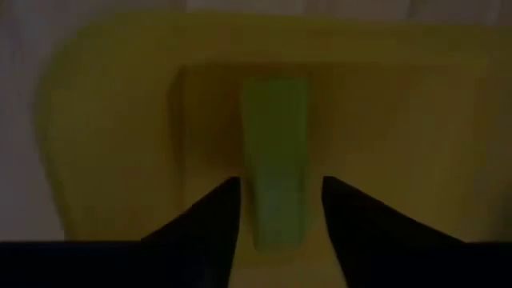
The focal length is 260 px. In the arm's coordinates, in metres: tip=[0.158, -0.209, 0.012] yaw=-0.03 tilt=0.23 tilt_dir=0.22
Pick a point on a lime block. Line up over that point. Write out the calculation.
Lime block: at (275, 160)
Spot straight below the gripper: (276, 183)
Gap right in the picture ≈ 0.000 m
Gap up in the picture ≈ 0.011 m
Picture right, in the arm's axes = (cos(yaw), sin(yaw)) = (cos(-0.03), sin(-0.03)) = (1.000, -0.030)
Picture up, in the arm's axes = (-sin(yaw), cos(yaw)) = (0.030, 1.000)
Move = gap right × picture right + gap up × picture up = 0.000 × (1.000, -0.030) + 0.011 × (0.030, 1.000) = (0.000, 0.011) m
Goal = tip + move = (0.158, -0.209) + (0.000, 0.011) = (0.158, -0.198) m
Length of the move = √(0.000² + 0.011²) = 0.011 m
Lined up to begin with (within 0.02 m)? 0.011 < 0.02, so yes
